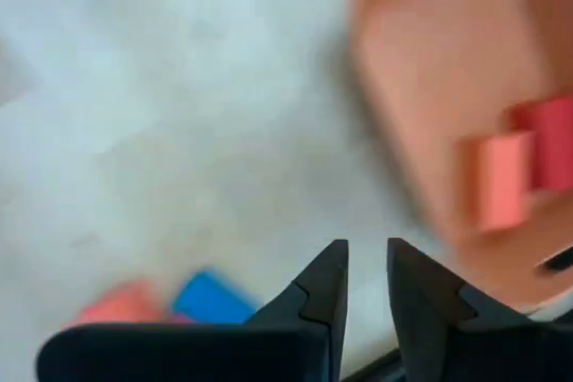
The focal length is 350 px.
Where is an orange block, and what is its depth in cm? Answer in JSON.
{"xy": [503, 184], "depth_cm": 22.1}
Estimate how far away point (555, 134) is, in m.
0.223
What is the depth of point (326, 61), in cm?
22.4
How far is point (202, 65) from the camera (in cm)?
21.5
